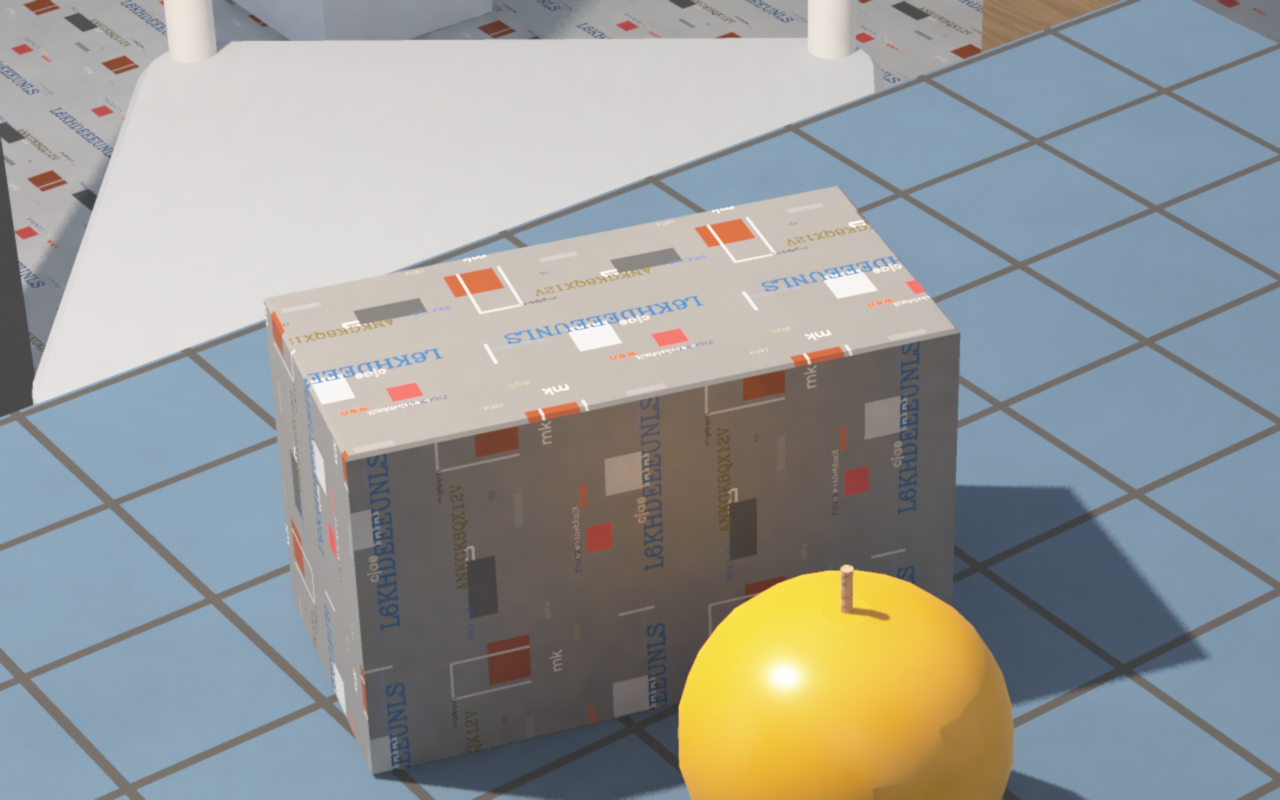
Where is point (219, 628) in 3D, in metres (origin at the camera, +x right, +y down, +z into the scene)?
(-0.097, 0.053, 0.786)

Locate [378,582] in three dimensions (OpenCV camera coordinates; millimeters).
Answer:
(-55, 38, 713)

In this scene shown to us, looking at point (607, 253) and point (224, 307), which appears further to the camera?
point (224, 307)

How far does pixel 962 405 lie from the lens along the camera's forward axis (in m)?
0.858

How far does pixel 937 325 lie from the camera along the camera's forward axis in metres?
0.732

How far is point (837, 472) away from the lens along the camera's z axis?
0.739 meters

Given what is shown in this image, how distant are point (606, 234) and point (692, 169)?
20.0 cm

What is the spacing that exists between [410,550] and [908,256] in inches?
9.92

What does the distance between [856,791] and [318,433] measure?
14.1cm

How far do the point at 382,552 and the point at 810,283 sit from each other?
114 millimetres

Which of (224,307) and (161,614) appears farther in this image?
(224,307)

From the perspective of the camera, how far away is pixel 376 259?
182.0 cm

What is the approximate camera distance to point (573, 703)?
74.7 cm

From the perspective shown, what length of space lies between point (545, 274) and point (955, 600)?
12.4cm

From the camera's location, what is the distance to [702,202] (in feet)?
3.113

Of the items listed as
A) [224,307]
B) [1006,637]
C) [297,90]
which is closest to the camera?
[1006,637]

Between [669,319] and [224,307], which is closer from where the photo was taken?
[669,319]

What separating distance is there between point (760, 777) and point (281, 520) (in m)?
0.195

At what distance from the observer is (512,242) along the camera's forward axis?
93.3cm

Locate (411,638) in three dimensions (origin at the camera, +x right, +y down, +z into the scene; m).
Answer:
(-0.048, 0.051, 0.723)

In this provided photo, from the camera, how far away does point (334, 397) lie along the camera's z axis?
713mm

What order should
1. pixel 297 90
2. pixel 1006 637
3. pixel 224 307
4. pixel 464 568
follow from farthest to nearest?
pixel 297 90 → pixel 224 307 → pixel 1006 637 → pixel 464 568

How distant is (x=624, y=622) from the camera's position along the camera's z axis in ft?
2.428
